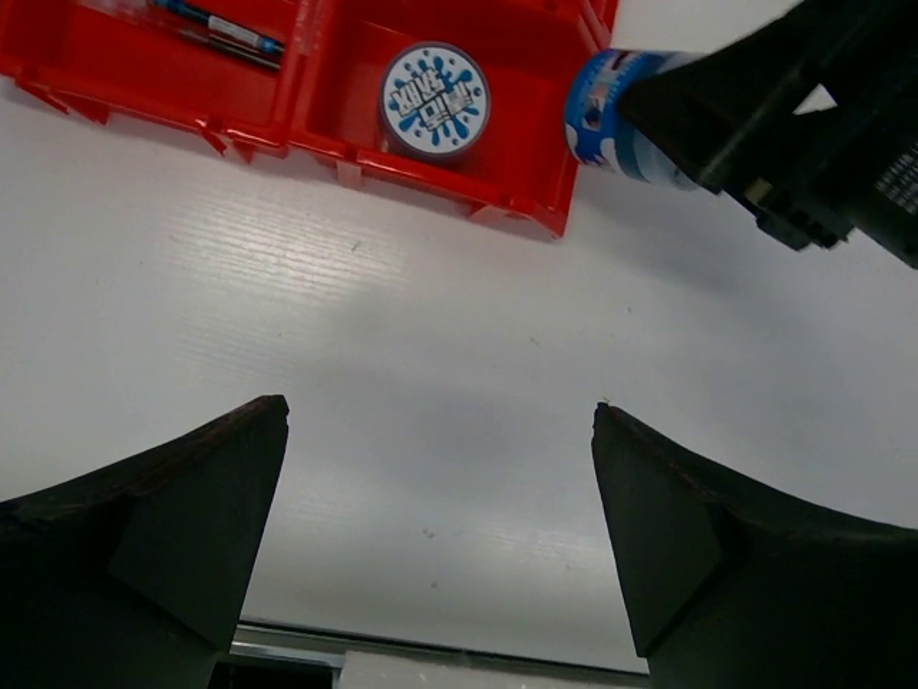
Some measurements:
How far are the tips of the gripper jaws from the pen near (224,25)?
328 millimetres.

